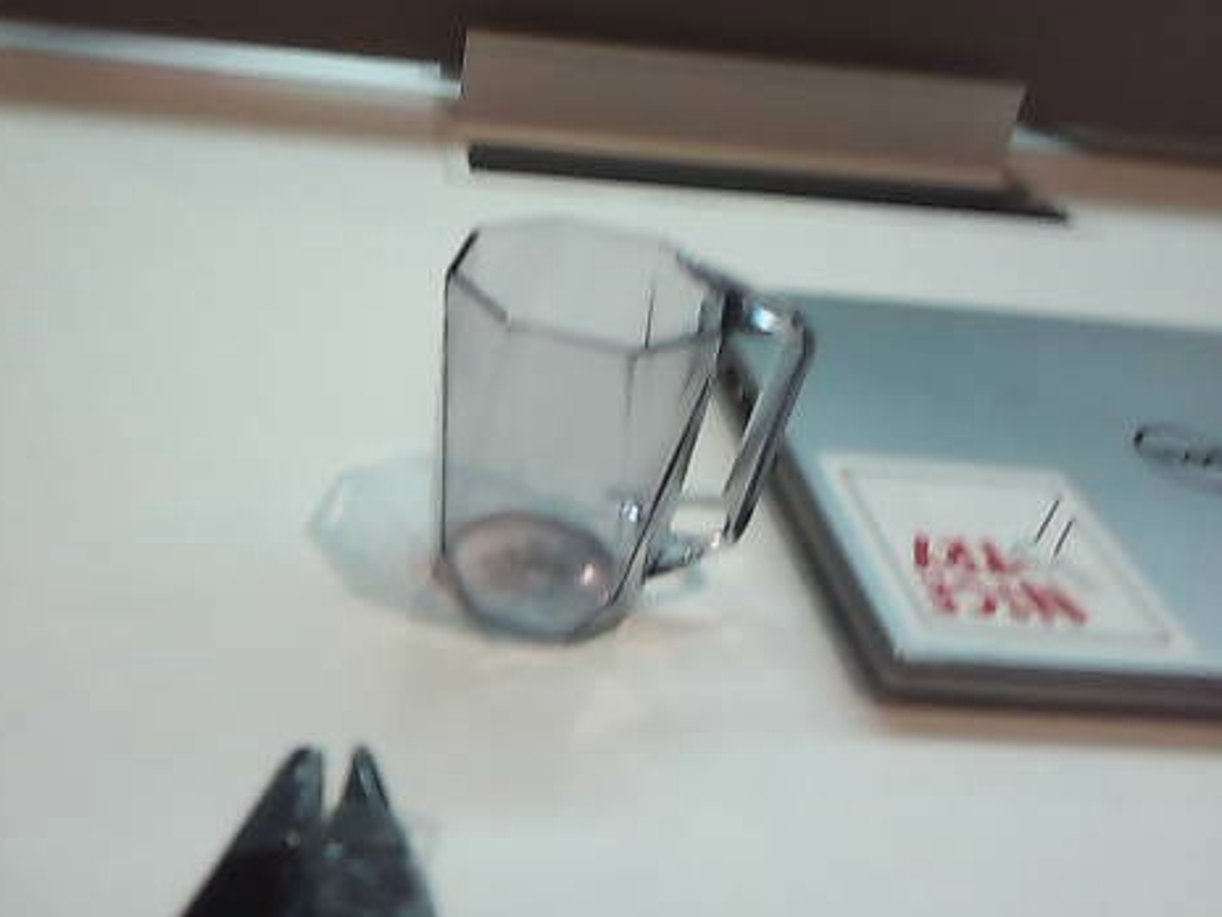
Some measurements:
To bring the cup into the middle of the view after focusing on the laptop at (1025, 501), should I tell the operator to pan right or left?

left

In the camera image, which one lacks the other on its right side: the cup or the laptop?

the laptop

